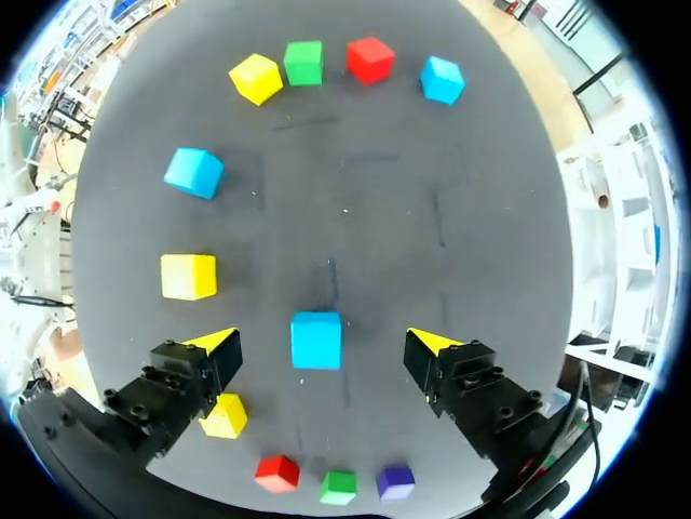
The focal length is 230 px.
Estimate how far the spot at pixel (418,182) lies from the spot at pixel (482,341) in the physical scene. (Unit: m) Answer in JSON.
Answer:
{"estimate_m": 0.145}
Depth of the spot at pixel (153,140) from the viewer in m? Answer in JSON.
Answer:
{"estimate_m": 0.165}
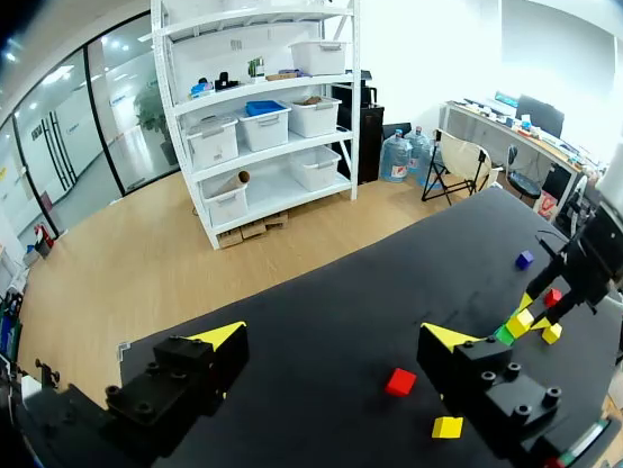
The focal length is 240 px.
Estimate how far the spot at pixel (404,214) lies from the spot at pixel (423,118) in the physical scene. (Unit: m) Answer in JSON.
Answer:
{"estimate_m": 1.329}
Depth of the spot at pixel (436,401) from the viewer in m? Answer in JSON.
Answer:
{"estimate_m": 0.236}
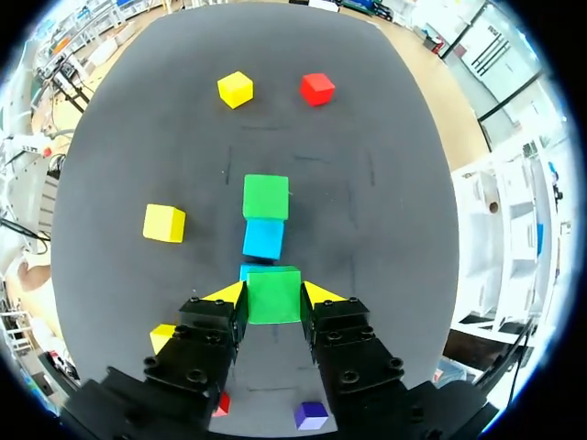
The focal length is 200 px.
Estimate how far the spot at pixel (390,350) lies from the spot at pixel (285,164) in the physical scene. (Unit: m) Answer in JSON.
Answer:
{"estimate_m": 0.265}
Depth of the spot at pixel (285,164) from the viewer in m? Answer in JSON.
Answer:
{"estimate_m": 0.198}
